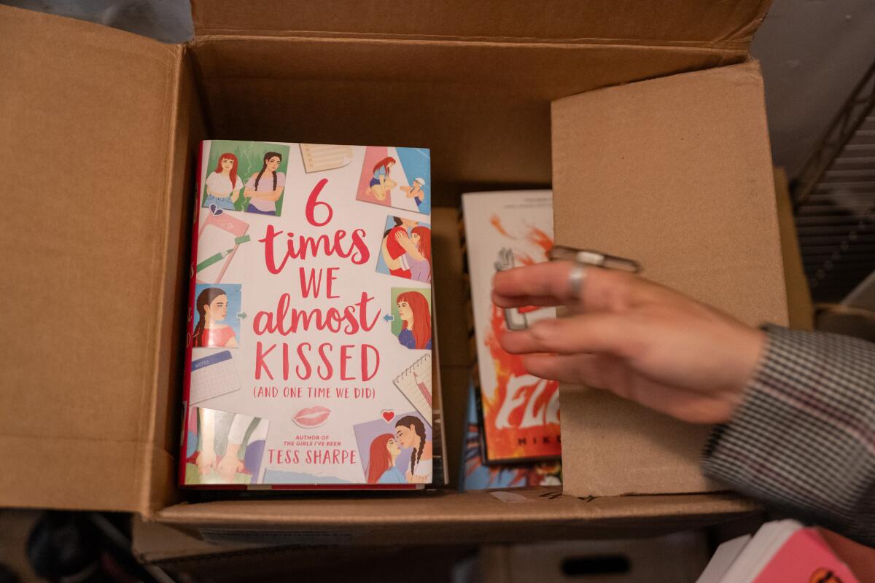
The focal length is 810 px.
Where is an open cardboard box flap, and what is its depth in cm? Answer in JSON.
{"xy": [675, 230], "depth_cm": 51.4}
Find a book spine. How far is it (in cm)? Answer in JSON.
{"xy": [189, 323], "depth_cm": 50.1}
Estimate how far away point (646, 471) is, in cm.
48.6
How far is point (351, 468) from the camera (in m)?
0.490
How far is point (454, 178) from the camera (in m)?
0.671
